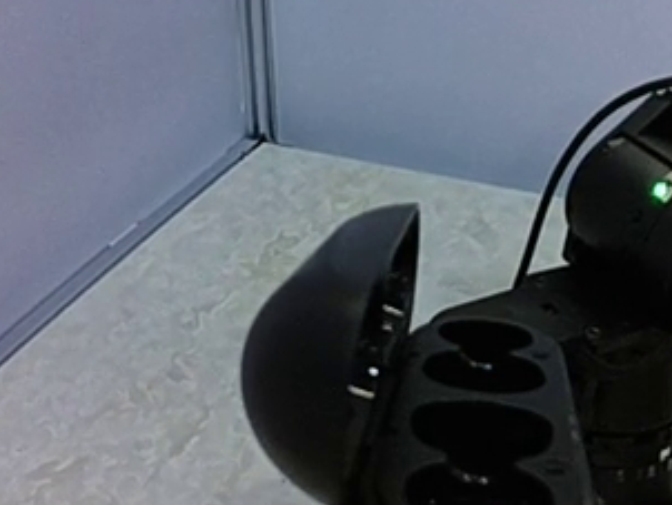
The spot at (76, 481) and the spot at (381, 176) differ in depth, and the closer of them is the spot at (76, 481).
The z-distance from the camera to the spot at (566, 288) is 30cm.
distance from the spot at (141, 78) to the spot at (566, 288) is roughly 57cm
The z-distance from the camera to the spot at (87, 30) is 66cm.
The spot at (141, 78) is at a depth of 75cm.
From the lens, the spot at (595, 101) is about 78cm away.
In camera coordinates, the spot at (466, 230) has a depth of 74cm.
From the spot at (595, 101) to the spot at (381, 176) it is 25cm.
